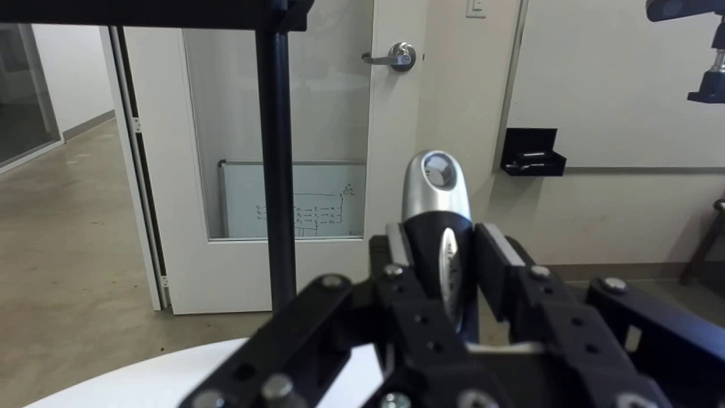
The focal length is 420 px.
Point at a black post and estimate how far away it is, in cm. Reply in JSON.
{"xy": [273, 55], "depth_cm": 35.4}
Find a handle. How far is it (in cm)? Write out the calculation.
Pixel: (399, 58)
Edge pixels: (374, 65), (415, 53)
Span in pixels = sqrt((415 - 374)**2 + (65 - 53)**2) = 43 px
Real span ~ 14.0 cm
Depth = focal length * real span / span in pixels = 420 * 14.0 / 43 = 136.7 cm
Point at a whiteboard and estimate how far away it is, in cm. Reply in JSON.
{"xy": [328, 182], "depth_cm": 171.5}
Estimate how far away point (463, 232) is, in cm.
16.0
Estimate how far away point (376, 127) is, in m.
1.510
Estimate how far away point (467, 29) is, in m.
1.498
